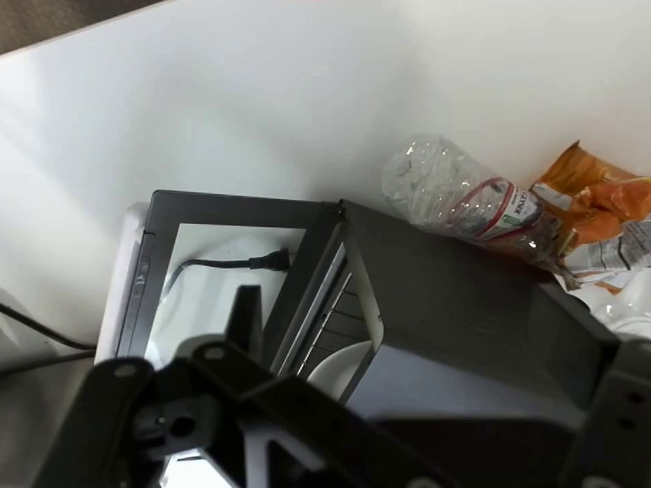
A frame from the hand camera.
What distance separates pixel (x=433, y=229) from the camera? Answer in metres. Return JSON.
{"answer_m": 0.481}
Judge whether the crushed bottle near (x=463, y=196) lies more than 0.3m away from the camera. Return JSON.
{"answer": true}
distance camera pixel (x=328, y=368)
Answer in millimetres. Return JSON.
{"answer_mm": 504}
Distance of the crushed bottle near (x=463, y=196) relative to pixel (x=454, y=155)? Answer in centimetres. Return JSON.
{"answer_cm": 4.1}
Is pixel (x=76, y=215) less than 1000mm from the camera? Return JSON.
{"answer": true}
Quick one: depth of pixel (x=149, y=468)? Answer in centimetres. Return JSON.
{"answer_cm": 10.7}
